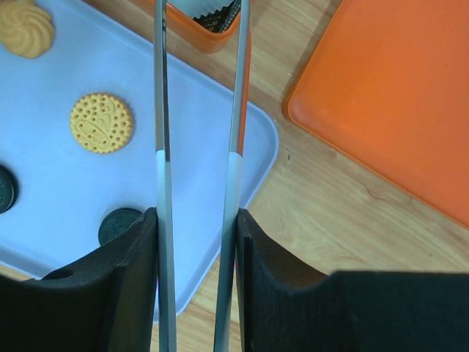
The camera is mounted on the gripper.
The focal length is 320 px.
The breadth of the golden cookie near (101, 119) is about 0.048 m.
Measured from the camera, the orange box near (207, 40) is 0.212 m away.
The 3D distance between the orange box near (207, 40) and the golden cookie near (101, 119) comes to 0.103 m.
